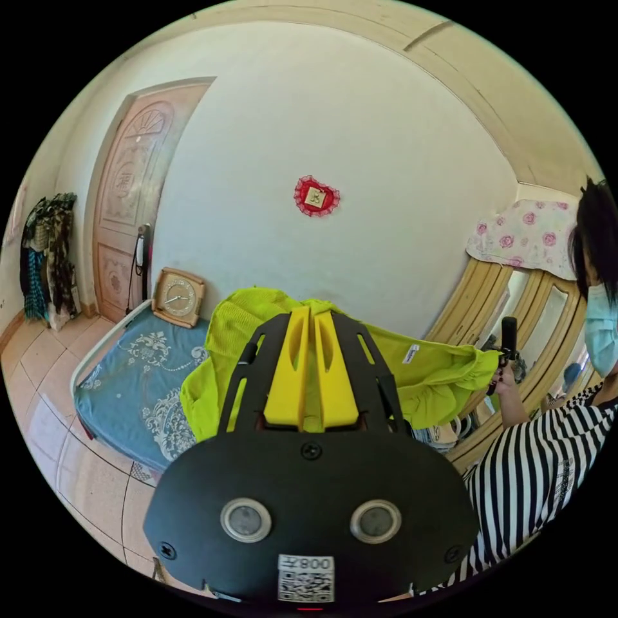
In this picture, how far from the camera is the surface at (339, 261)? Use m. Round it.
It's about 1.20 metres away.
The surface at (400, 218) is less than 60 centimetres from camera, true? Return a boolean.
false
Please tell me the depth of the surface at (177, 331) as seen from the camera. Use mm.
Its depth is about 1114 millimetres.
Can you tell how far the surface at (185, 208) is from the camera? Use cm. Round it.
93 centimetres.
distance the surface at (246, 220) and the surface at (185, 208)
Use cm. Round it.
My estimate is 48 centimetres.
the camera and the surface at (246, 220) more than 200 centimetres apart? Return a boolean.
false
